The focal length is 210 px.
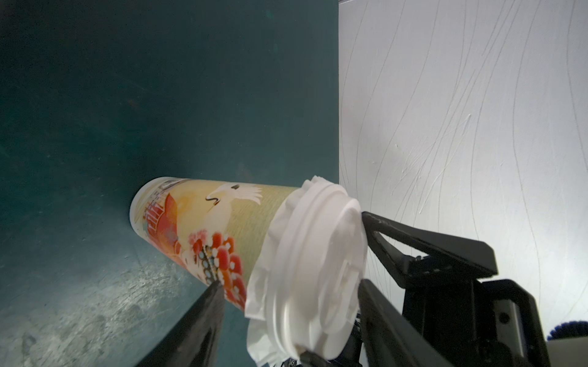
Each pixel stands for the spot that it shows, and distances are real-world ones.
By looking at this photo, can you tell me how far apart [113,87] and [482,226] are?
73.5 cm

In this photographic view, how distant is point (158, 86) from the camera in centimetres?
18.8

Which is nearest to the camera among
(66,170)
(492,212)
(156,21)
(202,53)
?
(66,170)

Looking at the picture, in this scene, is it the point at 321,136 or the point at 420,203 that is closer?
the point at 321,136

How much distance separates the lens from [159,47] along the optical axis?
18.6cm

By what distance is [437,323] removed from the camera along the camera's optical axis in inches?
5.10

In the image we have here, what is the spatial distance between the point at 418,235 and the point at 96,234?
0.766 feet

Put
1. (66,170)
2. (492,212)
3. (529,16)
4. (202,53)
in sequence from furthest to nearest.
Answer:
(492,212), (529,16), (202,53), (66,170)

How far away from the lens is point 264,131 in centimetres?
31.8

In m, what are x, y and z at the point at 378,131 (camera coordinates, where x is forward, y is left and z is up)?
(0.582, -0.247, 0.125)

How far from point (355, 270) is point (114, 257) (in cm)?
19.4

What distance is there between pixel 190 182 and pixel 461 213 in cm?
64.1

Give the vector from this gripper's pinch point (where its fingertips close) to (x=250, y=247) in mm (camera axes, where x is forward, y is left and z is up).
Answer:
(3, 20, 20)

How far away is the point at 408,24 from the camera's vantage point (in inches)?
19.58

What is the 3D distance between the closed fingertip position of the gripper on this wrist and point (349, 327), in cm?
4.6

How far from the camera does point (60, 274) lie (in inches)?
5.77

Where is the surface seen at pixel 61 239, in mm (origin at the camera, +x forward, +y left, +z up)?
(145, 163, -41)

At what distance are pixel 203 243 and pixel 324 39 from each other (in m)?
0.493

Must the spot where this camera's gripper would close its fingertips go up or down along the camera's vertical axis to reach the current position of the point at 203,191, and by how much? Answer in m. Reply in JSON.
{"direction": "up", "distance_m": 0.042}

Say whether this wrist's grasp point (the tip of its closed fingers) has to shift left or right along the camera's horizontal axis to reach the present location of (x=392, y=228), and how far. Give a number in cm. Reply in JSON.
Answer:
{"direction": "right", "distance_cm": 6.3}

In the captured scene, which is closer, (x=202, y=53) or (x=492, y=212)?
(x=202, y=53)

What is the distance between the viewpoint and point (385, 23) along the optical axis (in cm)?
51.7

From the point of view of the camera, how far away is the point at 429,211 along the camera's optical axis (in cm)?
56.6

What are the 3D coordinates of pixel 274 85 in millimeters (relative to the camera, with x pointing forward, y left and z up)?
(327, 27, 139)

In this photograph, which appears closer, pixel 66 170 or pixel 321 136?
pixel 66 170

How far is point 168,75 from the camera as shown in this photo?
0.638ft

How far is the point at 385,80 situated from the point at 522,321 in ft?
1.808
